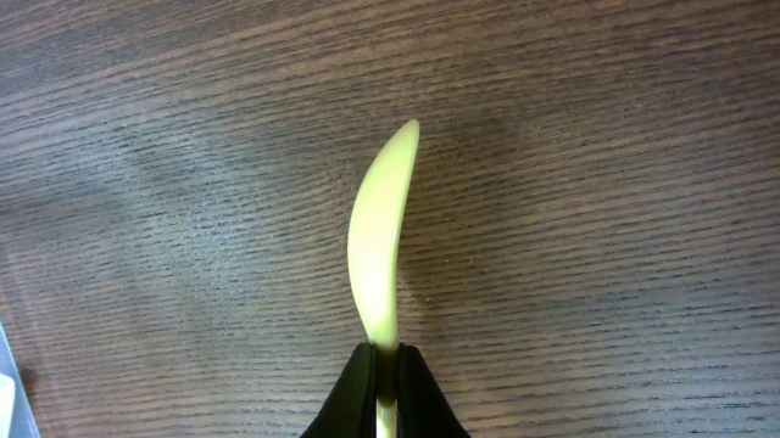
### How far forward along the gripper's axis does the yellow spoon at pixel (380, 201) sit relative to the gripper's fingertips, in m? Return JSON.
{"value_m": 0.01}

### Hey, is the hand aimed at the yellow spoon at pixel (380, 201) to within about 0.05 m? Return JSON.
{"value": true}

